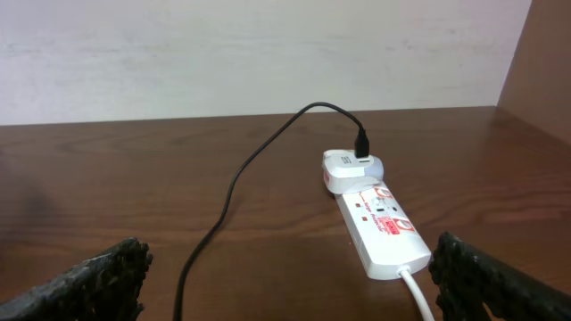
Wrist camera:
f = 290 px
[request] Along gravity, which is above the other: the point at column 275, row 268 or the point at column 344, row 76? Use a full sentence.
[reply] Of the point at column 275, row 268 and the point at column 344, row 76, the point at column 344, row 76 is higher.
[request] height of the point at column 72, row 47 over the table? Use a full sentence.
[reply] The point at column 72, row 47 is 0.148 meters above the table.
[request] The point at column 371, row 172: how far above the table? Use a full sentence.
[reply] Measured up from the table, the point at column 371, row 172 is at 0.051 meters.
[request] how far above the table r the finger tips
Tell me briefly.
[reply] The fingertips are 0.166 meters off the table.
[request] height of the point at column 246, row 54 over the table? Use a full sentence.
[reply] The point at column 246, row 54 is 0.126 meters above the table.
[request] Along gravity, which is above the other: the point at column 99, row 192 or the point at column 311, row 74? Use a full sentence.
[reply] The one that's higher is the point at column 311, row 74.
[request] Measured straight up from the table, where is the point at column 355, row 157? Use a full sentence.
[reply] The point at column 355, row 157 is 0.061 meters above the table.
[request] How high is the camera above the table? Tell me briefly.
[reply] The camera is 0.245 meters above the table.
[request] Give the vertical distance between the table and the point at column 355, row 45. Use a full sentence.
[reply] The point at column 355, row 45 is 0.138 meters above the table.
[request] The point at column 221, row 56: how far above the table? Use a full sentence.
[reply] Measured up from the table, the point at column 221, row 56 is at 0.124 meters.
